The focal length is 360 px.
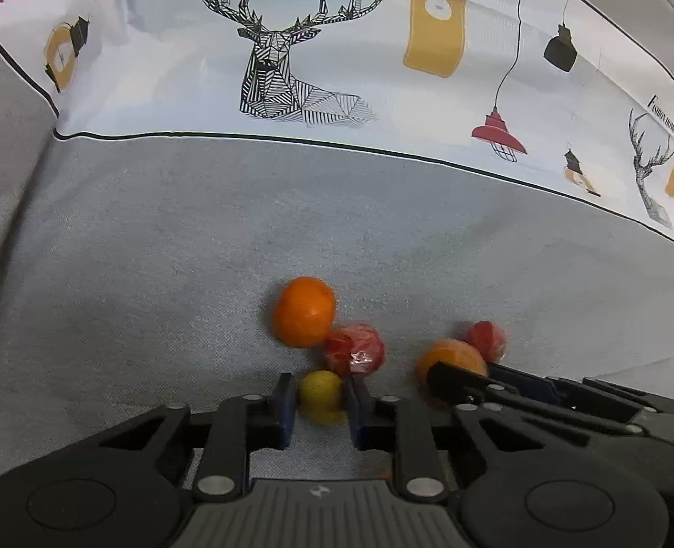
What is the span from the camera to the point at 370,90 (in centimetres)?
32.3

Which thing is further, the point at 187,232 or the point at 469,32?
the point at 469,32

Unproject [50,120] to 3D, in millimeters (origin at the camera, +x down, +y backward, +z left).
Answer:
(-122, -187, 214)

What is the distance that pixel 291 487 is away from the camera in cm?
5.9

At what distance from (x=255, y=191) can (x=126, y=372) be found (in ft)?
0.475

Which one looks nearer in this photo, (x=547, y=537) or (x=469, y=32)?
(x=547, y=537)

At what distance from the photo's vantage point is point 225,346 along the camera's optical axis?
18.1 cm

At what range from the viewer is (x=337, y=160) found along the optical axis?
27.6 cm

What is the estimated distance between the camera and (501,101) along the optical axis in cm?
35.7

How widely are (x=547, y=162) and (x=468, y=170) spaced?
152 millimetres

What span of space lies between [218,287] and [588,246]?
36.3 cm

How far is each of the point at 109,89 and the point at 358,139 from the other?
0.782 feet

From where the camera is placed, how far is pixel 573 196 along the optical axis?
0.355 meters

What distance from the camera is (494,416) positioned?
0.088 m

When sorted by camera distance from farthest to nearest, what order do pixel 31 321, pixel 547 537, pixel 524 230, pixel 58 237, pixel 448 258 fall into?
1. pixel 524 230
2. pixel 448 258
3. pixel 58 237
4. pixel 31 321
5. pixel 547 537

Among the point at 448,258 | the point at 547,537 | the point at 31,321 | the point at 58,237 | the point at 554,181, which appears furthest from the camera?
the point at 554,181

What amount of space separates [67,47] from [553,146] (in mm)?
538

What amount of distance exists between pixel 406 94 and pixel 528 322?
24.7 centimetres

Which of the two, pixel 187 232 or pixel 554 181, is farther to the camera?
pixel 554 181

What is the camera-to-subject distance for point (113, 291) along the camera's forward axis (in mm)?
177

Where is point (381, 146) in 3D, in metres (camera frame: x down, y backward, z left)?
(-0.111, -0.298, -0.039)

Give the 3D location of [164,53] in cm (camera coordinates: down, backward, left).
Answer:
(-22.4, -27.6, 16.8)

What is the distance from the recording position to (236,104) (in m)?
0.283
